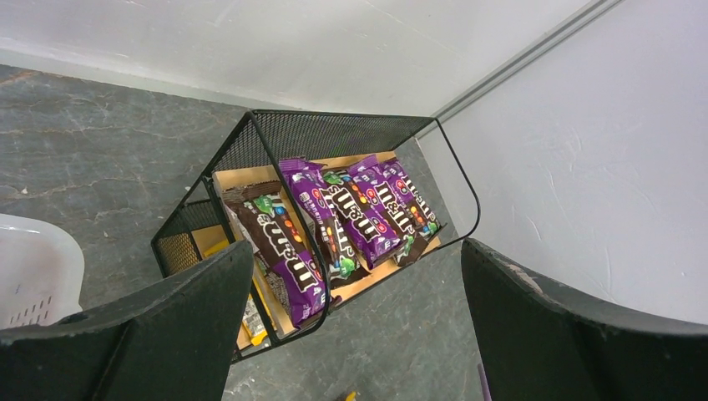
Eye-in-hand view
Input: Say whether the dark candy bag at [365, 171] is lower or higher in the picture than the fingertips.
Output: higher
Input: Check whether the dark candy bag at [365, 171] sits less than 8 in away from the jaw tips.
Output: no
